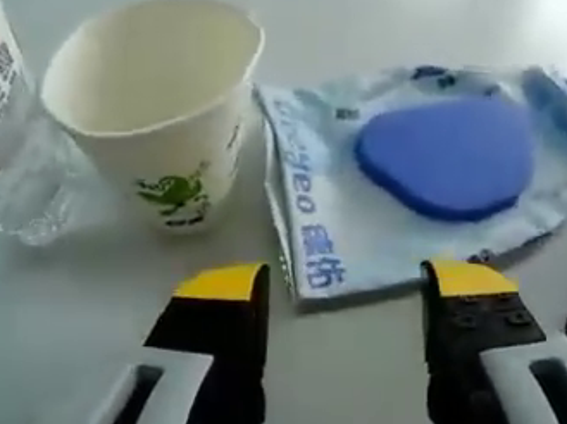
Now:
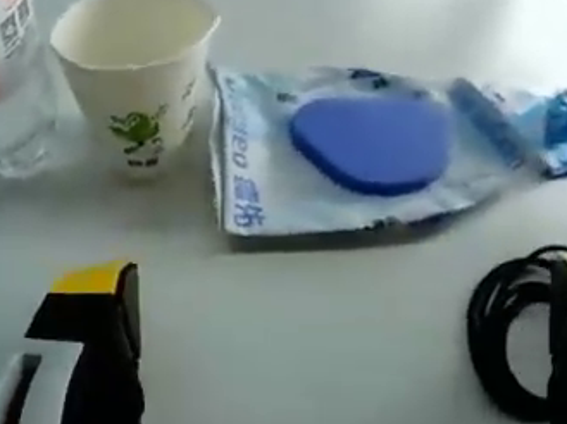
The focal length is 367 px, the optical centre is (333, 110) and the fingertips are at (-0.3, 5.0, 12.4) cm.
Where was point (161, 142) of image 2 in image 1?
[205, 198]
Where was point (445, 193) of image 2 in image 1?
[537, 208]
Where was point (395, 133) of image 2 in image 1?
[472, 143]
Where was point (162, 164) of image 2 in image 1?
[209, 219]
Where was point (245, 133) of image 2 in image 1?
[307, 168]
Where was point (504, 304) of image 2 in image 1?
out of view
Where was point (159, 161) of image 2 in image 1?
[205, 217]
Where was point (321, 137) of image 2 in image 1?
[394, 159]
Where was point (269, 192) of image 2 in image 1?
[345, 238]
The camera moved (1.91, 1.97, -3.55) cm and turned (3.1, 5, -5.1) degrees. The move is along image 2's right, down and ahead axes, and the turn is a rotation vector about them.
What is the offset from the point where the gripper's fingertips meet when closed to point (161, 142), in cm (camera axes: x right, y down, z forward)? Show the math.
Match in image 1: (205, 198)
Lens distortion: significant, but it mostly cancels in the depth
Without the rotation = (205, 198) rotated by (-3.1, -5, 5.1) degrees = (157, 209)
Shift in y = 209 - 142 = 67 px
Pixels from centre = 209 - 110 = 99 px
Depth = (focal length * move down - pixels from centre * move ahead) / shift = (367 * 1.97 - 99 * (-3.55)) / 67 = (722.99 - (-351.45)) / 67 = 1074.44 / 67 = 16.0 cm
Right of the camera ~ -8.2 cm
Down from the camera ~ 1.5 cm
Offset = (right, down, depth) - fingertips = (-8.2, 1.5, 16.0) - (-0.3, 5.0, 12.4) = (-7.9, -3.5, 3.6) cm
Would the fingertips close on that exact spot? no
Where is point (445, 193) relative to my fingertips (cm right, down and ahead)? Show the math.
Match in image 1: (537, 208)
Lens distortion: too large to triangulate
Depth by eye ~ 20.8 cm
Right of the camera ~ 6.7 cm
Down from the camera ~ 5.0 cm
Offset = (right, down, depth) - fingertips = (6.7, 5.0, 20.8) - (-0.3, 5.0, 12.4) = (7.0, 0.0, 8.4) cm
Would the fingertips close on that exact spot? no
